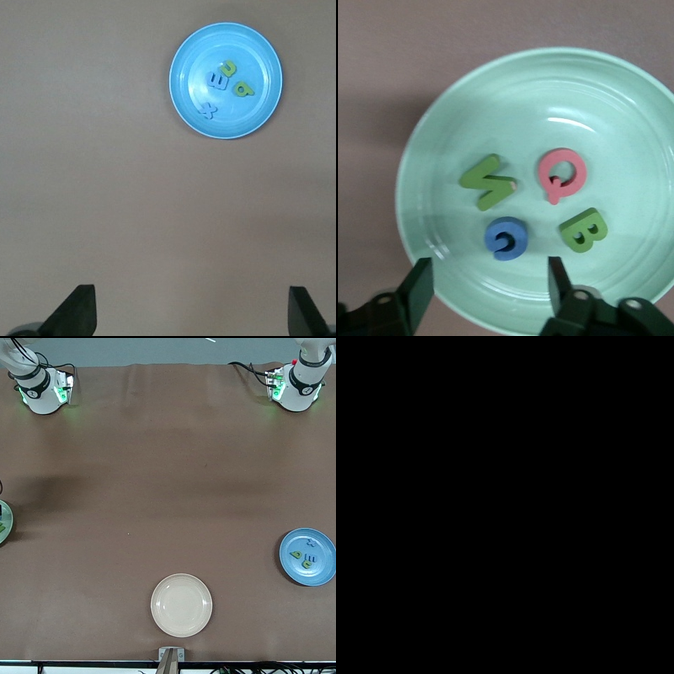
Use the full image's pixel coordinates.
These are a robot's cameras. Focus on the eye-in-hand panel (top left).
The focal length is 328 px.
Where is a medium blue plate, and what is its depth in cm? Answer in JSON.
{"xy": [260, 56], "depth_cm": 57.7}
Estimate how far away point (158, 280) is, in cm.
66.9
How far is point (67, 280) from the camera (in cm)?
67.7
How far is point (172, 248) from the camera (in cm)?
65.6
